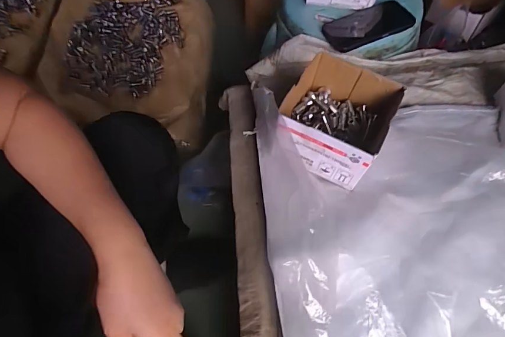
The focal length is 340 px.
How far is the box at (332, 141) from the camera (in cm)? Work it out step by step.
Edges: (358, 65), (311, 173)
Actual size ≈ 16.1 cm
Size in pixels = sqrt((358 - 311)^2 + (173 - 65)^2) = 118 px
Depth = focal length * actual size / size in pixels = 340 * 16.1 / 118 = 46.4 cm
